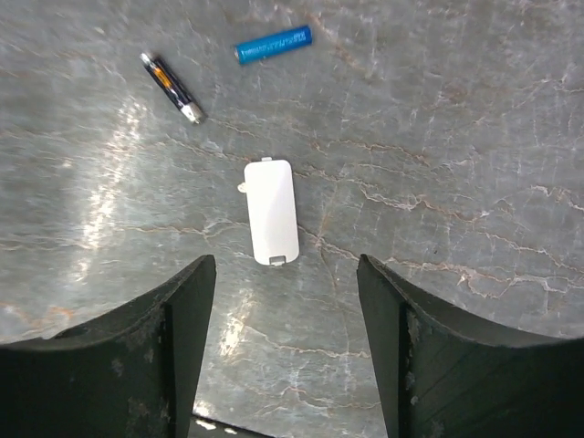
distance the tabletop seen at <474, 128> to the dark battery seen at <172, 88>:
182 millimetres
the spot at <155, 184> or the spot at <442, 258> farther away:
The spot at <442, 258>
closer to viewer the blue battery seen at <273, 44> vs the tabletop seen at <474, 128>:
The blue battery
camera-nearest of the white cover seen at <271, 212> and the spot at <497, 332>:
The spot at <497, 332>
the spot at <24, 88>-the spot at <112, 423> closer to camera:
The spot at <112, 423>
camera-to-dark battery seen at <172, 88> distance:
188 millimetres
the spot at <65, 381> z-depth:
51 millimetres
